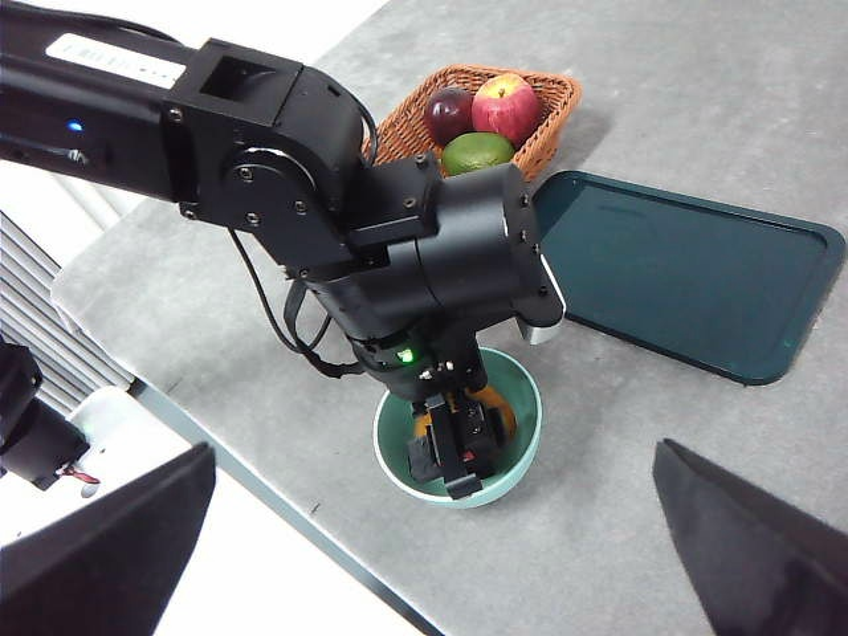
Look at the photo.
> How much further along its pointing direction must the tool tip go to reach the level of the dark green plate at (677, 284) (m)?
0.360 metres
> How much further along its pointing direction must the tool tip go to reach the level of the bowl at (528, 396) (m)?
0.263 metres
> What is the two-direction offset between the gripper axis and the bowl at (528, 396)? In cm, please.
6.5 centimetres to the right, 13.1 centimetres down
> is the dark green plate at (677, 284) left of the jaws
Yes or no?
no
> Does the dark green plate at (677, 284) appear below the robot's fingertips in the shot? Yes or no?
no
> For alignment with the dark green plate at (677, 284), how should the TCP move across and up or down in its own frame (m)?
0.198 metres to the right, 0.080 metres down
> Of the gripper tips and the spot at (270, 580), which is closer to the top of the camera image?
the gripper tips
